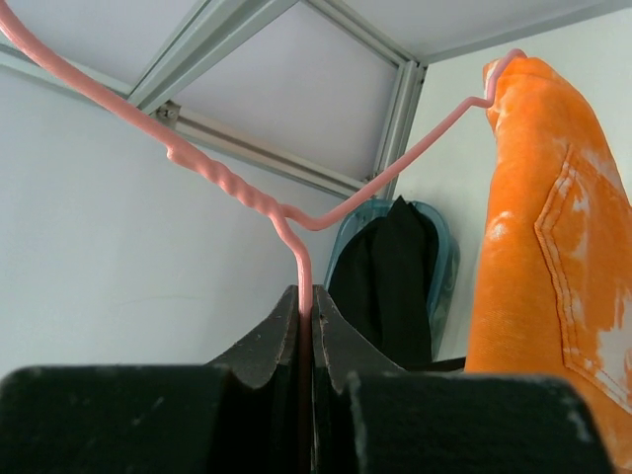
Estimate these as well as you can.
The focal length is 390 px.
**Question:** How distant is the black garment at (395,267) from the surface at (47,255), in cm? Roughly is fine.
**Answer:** 48 centimetres.

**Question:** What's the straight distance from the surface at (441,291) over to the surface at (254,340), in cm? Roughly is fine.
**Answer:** 53 centimetres.

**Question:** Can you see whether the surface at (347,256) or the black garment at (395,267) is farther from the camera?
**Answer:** The surface at (347,256).

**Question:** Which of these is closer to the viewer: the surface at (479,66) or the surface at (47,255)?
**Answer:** The surface at (47,255).

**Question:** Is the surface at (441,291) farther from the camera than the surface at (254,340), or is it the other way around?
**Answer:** The surface at (441,291).

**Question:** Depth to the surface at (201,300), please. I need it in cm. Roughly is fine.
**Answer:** 65 centimetres.

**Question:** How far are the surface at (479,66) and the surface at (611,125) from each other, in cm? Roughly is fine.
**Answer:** 27 centimetres.

